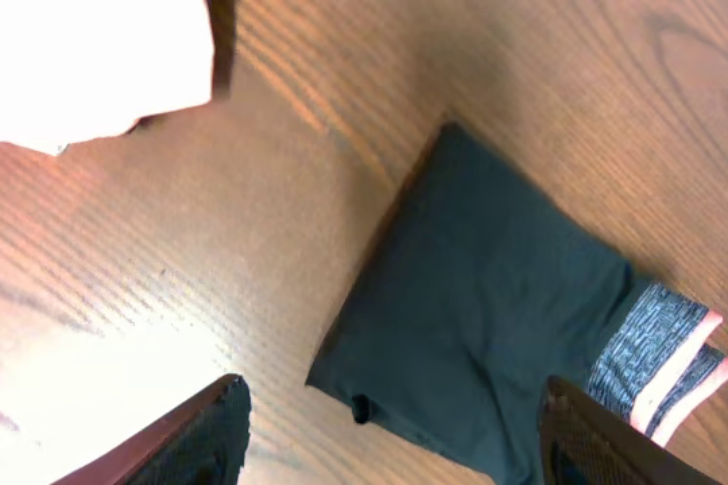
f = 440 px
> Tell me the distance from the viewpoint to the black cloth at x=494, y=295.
I'd say 31.6 centimetres.
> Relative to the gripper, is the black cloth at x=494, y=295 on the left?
no
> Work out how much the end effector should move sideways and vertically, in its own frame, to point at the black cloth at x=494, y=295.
It's 7.7 centimetres to the right and 10.1 centimetres down.
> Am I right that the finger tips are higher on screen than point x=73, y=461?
Yes.
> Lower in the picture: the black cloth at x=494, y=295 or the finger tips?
In the picture, the finger tips appear lower than the black cloth at x=494, y=295.
